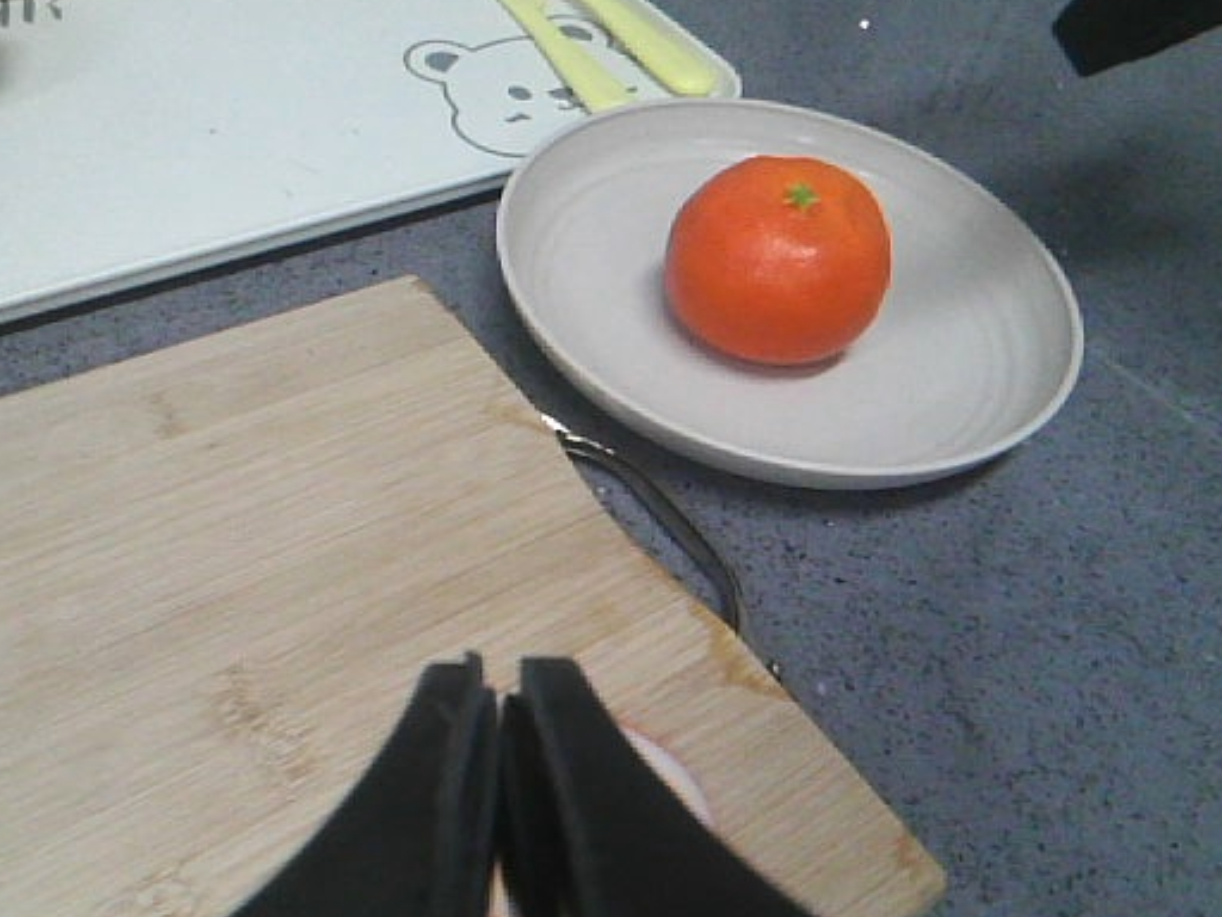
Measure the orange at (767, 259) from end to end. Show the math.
True size ~ 6.9 cm
Edge pixels: (668, 254), (889, 266)
Apparent size = sqrt((889 - 668)**2 + (266 - 254)**2) = 221 px
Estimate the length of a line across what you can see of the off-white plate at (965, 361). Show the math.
True size ~ 19.2 cm
Edge pixels: (501, 200), (1069, 389)
Apparent size = sqrt((1069 - 501)**2 + (389 - 200)**2) = 599 px
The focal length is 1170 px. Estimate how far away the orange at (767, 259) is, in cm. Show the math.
Depth = focal length * true size / apparent size = 1170 * 6.9 / 221 = 36.5 cm
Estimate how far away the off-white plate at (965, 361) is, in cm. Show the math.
Depth = focal length * true size / apparent size = 1170 * 19.2 / 599 = 37.5 cm
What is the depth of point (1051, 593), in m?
0.34
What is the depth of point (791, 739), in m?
0.28
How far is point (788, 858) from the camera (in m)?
0.26
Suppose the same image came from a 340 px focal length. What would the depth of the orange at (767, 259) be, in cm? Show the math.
Depth = focal length * true size / apparent size = 340 * 6.9 / 221 = 10.6 cm
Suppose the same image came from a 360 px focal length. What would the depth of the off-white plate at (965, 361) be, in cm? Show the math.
Depth = focal length * true size / apparent size = 360 * 19.2 / 599 = 11.5 cm
